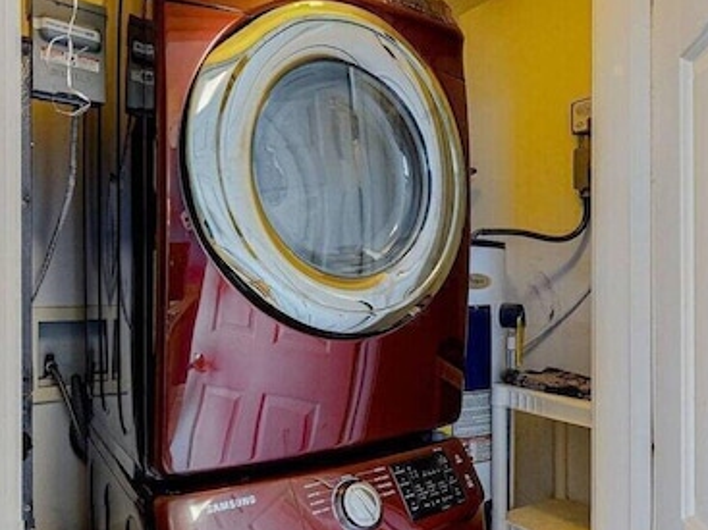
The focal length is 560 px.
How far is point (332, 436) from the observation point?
0.97 metres

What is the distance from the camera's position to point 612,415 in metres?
1.04

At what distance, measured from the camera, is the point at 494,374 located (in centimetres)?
158

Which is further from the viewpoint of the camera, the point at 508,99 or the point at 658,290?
the point at 508,99

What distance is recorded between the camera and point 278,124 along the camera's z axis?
3.27 feet

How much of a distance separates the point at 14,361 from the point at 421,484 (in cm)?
80

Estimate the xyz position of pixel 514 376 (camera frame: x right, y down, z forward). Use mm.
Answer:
(443, 314, 1583)

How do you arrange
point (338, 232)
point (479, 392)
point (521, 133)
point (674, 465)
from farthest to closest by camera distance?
point (521, 133) → point (479, 392) → point (338, 232) → point (674, 465)

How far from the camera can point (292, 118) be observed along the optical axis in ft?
3.33

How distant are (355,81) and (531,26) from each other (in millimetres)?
1120

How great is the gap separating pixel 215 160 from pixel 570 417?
100cm

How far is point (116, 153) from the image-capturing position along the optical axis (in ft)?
3.41

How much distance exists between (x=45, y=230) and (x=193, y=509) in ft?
3.03

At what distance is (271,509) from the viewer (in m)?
0.87

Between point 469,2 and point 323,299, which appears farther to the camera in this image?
point 469,2

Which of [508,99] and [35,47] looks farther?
[508,99]

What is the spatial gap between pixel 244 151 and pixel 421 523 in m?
0.71

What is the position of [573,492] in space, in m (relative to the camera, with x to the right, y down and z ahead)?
(0.64, 0.67, 1.65)

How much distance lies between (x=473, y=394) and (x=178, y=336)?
95cm

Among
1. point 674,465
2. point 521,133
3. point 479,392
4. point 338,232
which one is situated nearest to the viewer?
point 674,465

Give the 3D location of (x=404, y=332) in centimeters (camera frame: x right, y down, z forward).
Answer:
(9, 13, 106)

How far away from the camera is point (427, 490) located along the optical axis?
3.40 ft

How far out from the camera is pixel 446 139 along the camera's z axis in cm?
116
